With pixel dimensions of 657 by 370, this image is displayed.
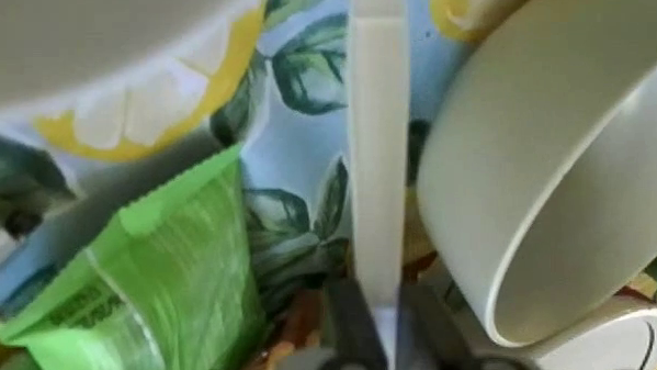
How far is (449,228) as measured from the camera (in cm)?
28.0

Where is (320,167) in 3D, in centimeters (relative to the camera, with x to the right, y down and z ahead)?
(-0.3, -0.6, 27.0)

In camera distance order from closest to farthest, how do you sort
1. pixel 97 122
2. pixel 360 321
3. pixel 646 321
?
pixel 360 321, pixel 97 122, pixel 646 321

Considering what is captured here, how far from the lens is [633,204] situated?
1.126 feet

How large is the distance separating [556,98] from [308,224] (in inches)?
3.56

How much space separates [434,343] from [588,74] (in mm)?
130

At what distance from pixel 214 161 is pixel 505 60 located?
0.334 feet

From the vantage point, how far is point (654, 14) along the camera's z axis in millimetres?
249

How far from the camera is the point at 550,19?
0.267 m

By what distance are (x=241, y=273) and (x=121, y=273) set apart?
0.056 metres

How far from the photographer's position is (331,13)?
0.232 metres

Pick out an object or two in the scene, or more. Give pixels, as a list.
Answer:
- plastic knife (377, 127)

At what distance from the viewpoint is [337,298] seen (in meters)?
0.160

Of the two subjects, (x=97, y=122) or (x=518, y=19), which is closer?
(x=97, y=122)

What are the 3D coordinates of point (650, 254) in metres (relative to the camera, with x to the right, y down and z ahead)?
(0.129, 0.029, 0.342)

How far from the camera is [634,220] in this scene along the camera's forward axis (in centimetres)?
34.3

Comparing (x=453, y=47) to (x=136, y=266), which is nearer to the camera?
(x=136, y=266)

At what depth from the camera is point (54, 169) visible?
0.197 meters
